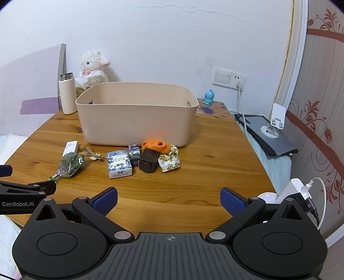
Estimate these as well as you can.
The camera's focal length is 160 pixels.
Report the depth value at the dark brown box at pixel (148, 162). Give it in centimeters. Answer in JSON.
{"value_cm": 31.5}
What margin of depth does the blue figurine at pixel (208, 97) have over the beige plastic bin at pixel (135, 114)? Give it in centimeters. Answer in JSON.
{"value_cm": 36.5}
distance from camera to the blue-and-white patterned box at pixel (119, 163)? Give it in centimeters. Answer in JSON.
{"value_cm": 30.8}
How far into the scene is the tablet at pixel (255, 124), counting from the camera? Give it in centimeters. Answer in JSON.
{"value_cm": 68.9}
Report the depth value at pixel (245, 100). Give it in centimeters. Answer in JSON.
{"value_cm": 76.8}
